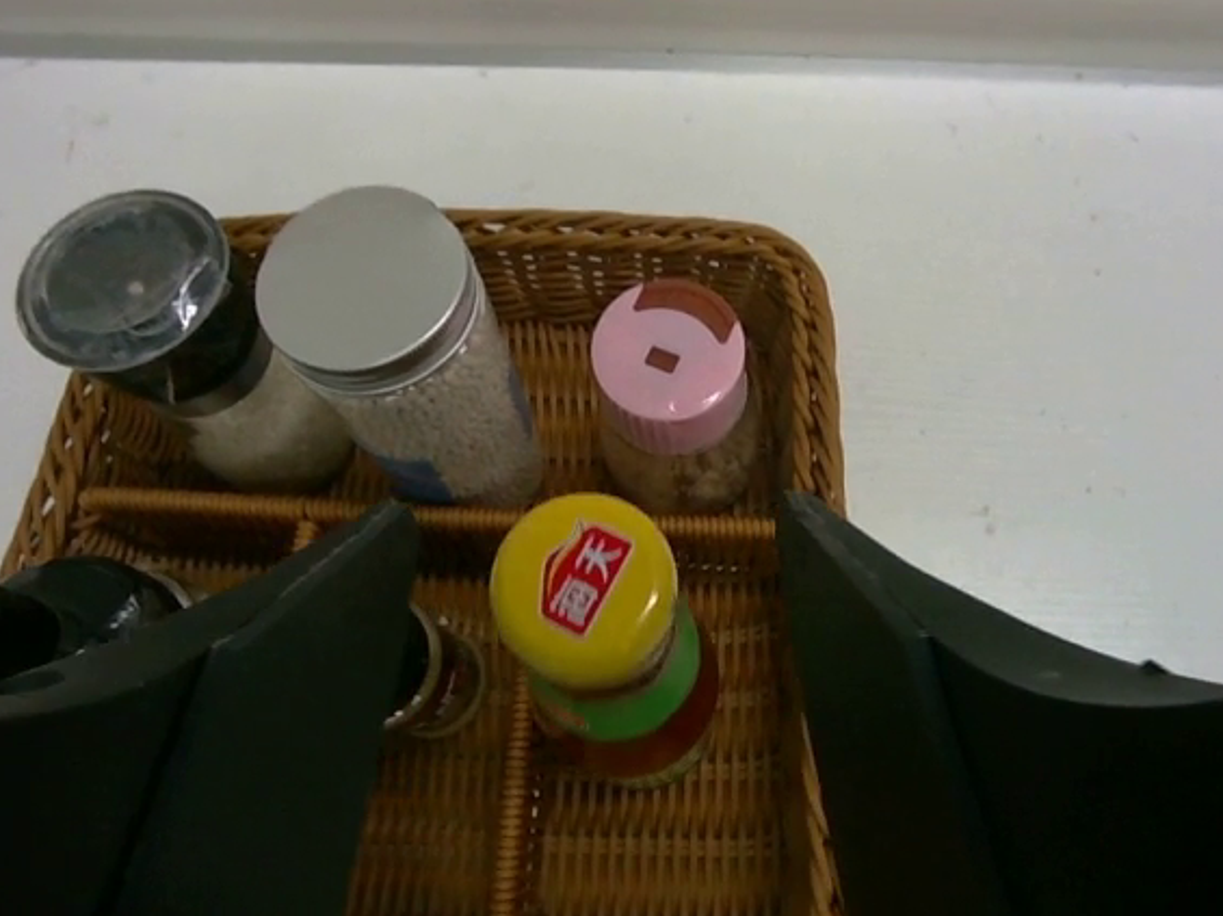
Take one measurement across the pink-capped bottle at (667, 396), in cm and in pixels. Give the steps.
True size ≈ 4.5 cm
Edges: (602, 404), (749, 388)
Apparent size = √((749 - 602)² + (404 - 388)²) = 148 px
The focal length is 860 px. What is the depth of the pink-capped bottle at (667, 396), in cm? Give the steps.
Distance = focal length × true size / apparent size = 860 × 4.5 / 148 = 26.1 cm
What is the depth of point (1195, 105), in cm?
43.4
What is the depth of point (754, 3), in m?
0.456
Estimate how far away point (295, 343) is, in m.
0.216
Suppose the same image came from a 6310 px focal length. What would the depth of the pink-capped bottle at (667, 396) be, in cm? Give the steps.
Distance = focal length × true size / apparent size = 6310 × 4.5 / 148 = 191.9 cm
